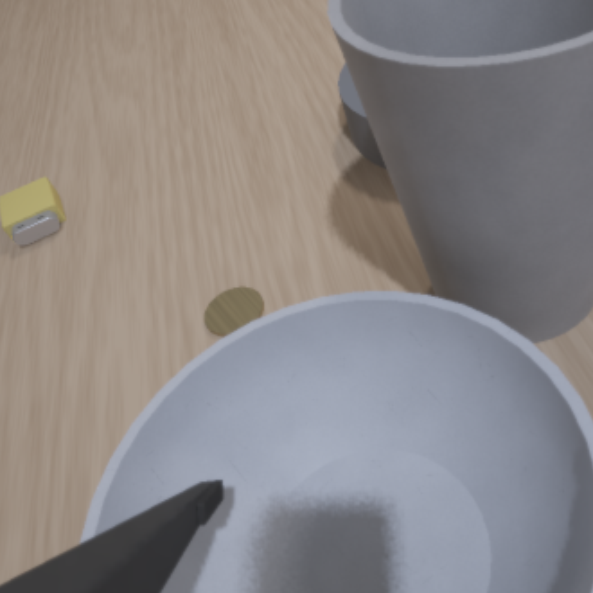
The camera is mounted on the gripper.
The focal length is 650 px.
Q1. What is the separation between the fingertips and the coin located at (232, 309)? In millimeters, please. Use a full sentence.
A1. The distance from the fingertips to the coin located at (232, 309) is 112 mm.

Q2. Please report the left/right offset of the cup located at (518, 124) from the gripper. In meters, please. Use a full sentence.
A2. For the fingers to line up with the cup located at (518, 124), the hand should shift 0.021 m right.

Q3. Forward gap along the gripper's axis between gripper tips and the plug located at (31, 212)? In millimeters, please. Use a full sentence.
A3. In the gripper's forward direction, the gap from the tips to the plug located at (31, 212) measures 138 mm.

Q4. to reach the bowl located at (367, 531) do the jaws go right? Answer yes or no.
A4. No

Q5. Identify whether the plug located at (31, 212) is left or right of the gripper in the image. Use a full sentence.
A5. To grasp the plug located at (31, 212), the jaws have to slide left.

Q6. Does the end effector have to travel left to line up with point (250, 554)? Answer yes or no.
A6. Yes

